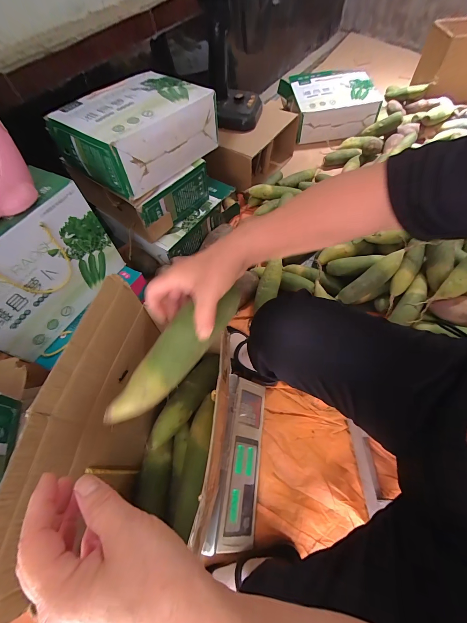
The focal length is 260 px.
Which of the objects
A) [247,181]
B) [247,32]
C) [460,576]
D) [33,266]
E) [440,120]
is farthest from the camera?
[440,120]

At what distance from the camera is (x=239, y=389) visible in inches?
24.86

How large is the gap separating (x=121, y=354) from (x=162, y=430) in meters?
0.166

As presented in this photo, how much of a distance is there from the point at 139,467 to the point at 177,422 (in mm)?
111

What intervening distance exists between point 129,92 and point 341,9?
6.895 ft

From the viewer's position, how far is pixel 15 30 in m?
0.666

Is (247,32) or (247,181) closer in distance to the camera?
(247,32)

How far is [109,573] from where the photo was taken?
0.144 meters

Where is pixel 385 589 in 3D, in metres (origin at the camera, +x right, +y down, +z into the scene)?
(0.153, 0.281, 0.264)

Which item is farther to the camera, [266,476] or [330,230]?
[266,476]

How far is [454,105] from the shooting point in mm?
1251

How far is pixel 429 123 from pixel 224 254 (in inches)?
60.37

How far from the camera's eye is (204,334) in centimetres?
29.7

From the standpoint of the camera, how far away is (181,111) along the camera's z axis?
646mm

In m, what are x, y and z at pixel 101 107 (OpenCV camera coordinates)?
(-0.334, -0.515, 0.661)

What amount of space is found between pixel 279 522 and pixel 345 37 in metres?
2.826

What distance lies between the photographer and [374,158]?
43.56 inches

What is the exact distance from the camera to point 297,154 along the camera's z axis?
4.003 ft

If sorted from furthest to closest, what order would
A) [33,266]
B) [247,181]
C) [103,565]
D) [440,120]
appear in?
1. [440,120]
2. [247,181]
3. [33,266]
4. [103,565]

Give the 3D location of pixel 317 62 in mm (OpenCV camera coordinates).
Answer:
(576, -1699, 1786)

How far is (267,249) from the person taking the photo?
297 millimetres

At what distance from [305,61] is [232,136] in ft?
3.797

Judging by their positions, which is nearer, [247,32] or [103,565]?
[103,565]
